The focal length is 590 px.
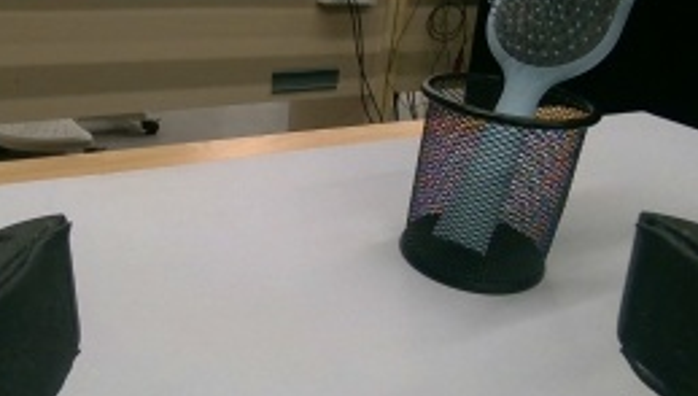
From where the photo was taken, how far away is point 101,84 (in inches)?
53.46

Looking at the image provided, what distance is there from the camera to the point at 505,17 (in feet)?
1.110

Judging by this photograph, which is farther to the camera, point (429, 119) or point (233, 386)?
point (429, 119)

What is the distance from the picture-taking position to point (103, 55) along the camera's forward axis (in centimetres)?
133.2

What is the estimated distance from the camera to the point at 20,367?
0.071 metres

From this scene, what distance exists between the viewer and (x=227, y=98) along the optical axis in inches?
60.82

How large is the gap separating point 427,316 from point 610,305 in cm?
10.3

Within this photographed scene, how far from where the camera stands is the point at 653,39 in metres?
1.097

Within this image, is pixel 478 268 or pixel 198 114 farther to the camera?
pixel 198 114

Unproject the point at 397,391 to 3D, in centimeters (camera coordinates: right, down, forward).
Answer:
(1.9, 8.0, 24.4)

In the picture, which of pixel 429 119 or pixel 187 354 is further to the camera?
pixel 429 119

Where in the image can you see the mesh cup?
(497, 195)

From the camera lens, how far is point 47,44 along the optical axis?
125.2 cm

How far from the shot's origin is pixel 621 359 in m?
0.281

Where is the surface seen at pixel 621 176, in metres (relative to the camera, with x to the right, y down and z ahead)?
(0.221, -0.017, 0.505)

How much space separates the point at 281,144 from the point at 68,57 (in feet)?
3.236

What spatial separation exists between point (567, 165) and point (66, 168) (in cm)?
36.2

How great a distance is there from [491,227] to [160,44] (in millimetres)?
1266
